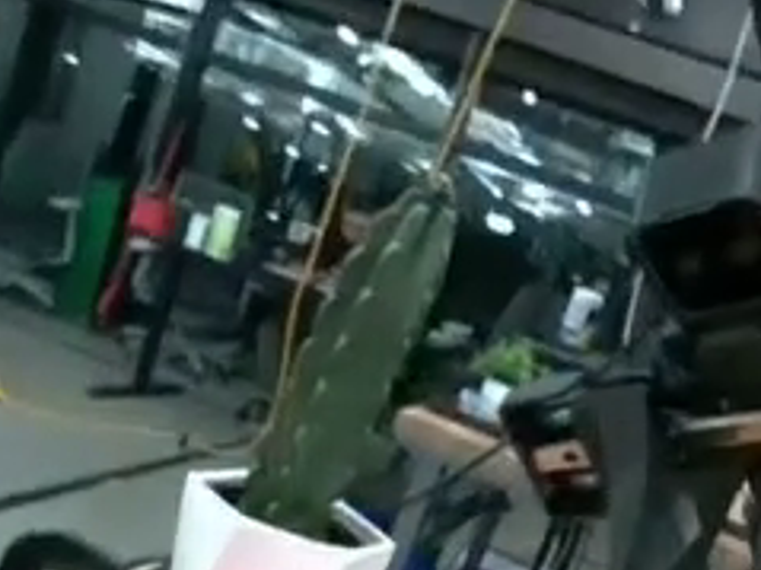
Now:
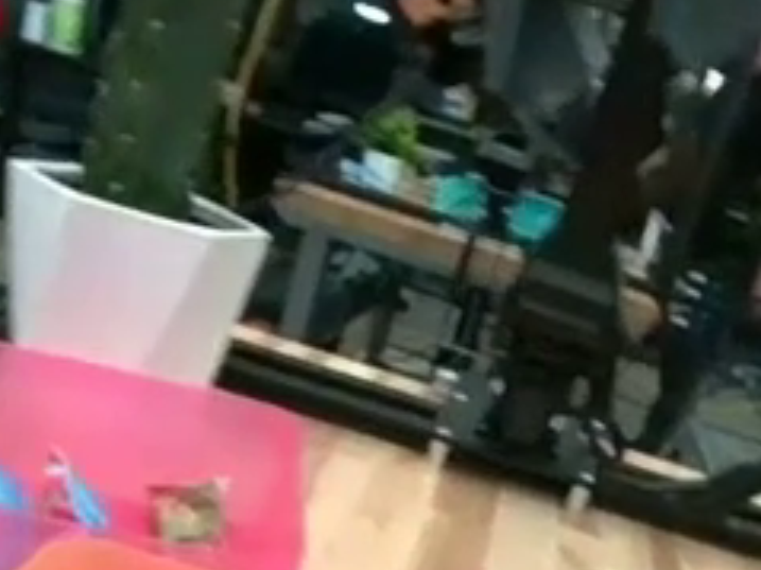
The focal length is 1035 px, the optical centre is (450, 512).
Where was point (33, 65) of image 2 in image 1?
[190, 268]
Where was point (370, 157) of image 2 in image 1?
[488, 386]
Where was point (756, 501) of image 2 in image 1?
out of view
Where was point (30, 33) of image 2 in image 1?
[190, 240]
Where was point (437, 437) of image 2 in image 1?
out of view
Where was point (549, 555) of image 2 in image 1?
out of view
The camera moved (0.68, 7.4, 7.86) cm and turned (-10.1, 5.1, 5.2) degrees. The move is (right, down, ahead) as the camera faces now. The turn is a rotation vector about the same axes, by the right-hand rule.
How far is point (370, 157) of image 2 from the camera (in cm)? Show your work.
Same point in image 1: (488, 386)
Lens distortion: small
Without the rotation = (488, 386) rotated by (10.1, -5.1, -5.2) degrees = (375, 196)
Shift in y = 196 - 157 = 39 px
Pixels from centre = 196 - 512 = -316 px
Depth = (focal length * move down - pixels from centre * move ahead) / shift = (1035 * 7.4 - (-316) * 7.86) / 39 = (7659 - (-2483.76)) / 39 = 10142.76 / 39 = 260.1 cm
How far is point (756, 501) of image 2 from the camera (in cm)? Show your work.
Same point in image 1: out of view, so can't triangulate
Depth: about 81.2 cm
